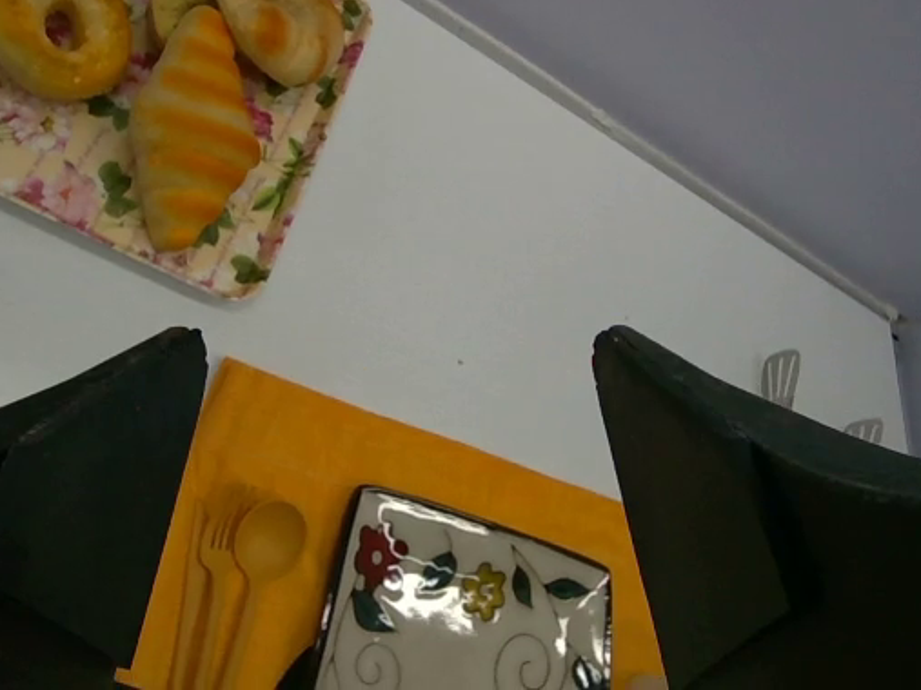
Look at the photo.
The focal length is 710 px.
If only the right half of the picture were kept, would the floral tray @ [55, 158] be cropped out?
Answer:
yes
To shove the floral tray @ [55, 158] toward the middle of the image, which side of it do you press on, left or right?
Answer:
left
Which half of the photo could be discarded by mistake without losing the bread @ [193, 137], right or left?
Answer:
right
